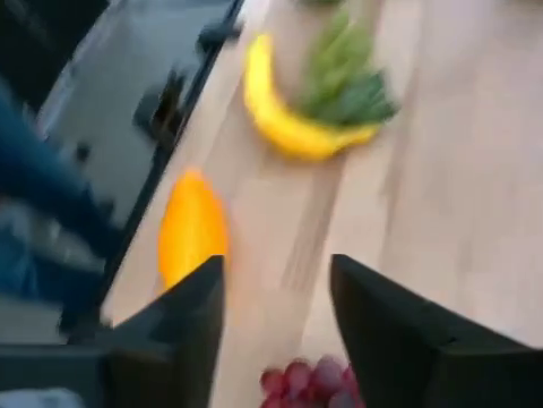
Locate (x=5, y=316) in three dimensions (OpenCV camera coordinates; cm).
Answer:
(-105.0, 44.4, 134.5)

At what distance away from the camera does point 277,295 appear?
29.0 cm

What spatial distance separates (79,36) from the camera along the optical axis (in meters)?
2.050

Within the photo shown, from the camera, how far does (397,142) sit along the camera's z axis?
0.328 meters

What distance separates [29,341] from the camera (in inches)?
49.46

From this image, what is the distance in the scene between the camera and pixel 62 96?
1.978m

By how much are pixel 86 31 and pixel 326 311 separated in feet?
7.945

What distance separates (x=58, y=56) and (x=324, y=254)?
222.4 centimetres

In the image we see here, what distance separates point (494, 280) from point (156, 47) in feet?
6.757

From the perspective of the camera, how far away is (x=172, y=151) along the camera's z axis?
1.290ft

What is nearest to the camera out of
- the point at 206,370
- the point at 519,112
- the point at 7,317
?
the point at 206,370

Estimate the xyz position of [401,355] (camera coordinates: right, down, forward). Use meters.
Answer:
(0.024, 0.028, 0.069)

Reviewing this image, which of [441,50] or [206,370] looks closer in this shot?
[206,370]

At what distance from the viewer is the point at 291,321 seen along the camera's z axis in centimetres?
27.8

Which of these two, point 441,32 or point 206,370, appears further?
point 441,32

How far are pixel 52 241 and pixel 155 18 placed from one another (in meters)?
1.411

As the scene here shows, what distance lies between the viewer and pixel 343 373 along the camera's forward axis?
0.776 feet
